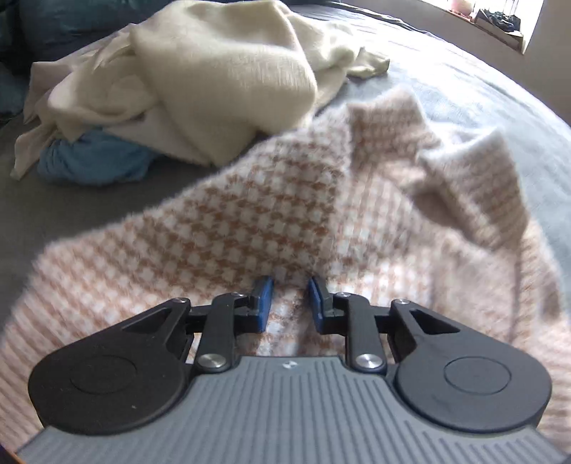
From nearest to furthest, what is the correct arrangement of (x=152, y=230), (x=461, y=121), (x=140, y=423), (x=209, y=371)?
(x=140, y=423) < (x=209, y=371) < (x=152, y=230) < (x=461, y=121)

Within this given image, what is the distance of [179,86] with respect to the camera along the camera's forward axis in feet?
0.585

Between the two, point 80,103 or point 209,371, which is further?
point 80,103

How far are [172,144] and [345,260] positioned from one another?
6.32 inches

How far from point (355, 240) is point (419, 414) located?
129 mm

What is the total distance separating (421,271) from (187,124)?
0.676 feet

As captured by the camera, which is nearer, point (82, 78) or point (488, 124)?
point (82, 78)

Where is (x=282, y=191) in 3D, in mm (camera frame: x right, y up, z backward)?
(-3, 19, -139)

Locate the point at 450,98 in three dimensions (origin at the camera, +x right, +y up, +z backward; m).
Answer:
(0.291, 0.229, -0.370)

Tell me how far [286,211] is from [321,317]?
0.061m

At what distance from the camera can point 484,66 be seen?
655 mm

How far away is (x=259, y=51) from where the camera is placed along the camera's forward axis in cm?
21.5

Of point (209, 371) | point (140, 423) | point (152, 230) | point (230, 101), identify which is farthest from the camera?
point (230, 101)

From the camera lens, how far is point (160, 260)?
139mm

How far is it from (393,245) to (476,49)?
1.772m

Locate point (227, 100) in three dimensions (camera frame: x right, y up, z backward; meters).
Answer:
(-0.046, 0.095, -0.182)

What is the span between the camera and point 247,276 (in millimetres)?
137

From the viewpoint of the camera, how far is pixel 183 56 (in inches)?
7.25

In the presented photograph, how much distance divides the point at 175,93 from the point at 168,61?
0.125 feet

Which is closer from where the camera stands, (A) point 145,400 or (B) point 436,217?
(A) point 145,400

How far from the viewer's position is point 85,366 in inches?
1.78

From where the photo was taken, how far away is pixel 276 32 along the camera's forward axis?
0.243 meters

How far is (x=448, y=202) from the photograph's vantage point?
198mm
